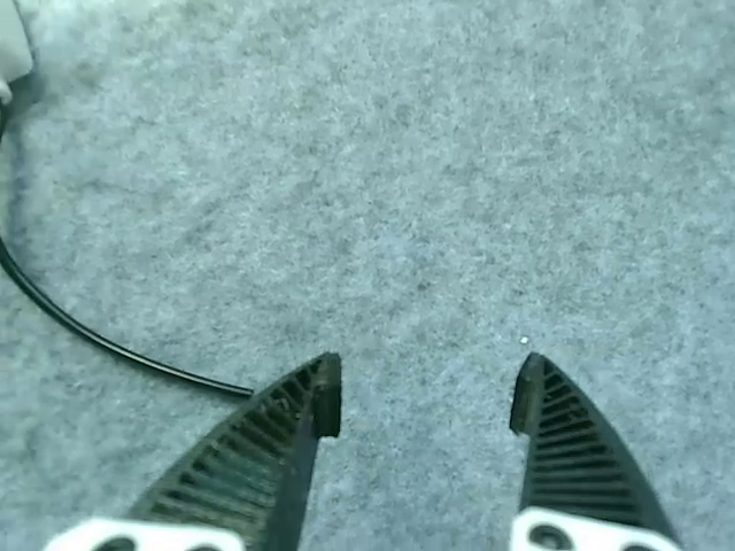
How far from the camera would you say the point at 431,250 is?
157mm

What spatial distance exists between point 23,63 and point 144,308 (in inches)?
3.28

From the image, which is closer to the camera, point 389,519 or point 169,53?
point 389,519

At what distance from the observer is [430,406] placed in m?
0.15

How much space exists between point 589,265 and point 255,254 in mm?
101

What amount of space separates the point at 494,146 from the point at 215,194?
0.289 ft

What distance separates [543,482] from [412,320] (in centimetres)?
7.1

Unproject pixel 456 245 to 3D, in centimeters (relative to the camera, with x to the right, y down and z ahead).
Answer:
(2.3, -1.0, 15.7)

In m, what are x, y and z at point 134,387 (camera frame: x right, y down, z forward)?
(-0.069, 0.031, 0.147)

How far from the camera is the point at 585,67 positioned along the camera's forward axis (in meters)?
0.17

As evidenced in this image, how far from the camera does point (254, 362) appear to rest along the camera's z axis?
0.490 feet

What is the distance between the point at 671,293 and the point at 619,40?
8.5cm

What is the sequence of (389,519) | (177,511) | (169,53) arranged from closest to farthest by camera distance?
(177,511), (389,519), (169,53)

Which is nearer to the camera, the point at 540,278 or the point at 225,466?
the point at 225,466

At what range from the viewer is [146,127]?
16.1 centimetres

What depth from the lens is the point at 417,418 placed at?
0.15 m

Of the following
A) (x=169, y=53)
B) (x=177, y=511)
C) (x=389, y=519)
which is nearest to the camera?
(x=177, y=511)

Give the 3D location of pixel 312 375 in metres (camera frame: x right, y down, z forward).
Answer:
(-0.015, 0.022, 0.115)

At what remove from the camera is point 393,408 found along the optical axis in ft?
0.49

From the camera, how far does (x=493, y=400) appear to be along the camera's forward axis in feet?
0.49

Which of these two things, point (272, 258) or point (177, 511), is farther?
point (272, 258)

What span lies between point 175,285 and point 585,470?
0.12 m

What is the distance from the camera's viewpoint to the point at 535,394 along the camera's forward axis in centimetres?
10.9
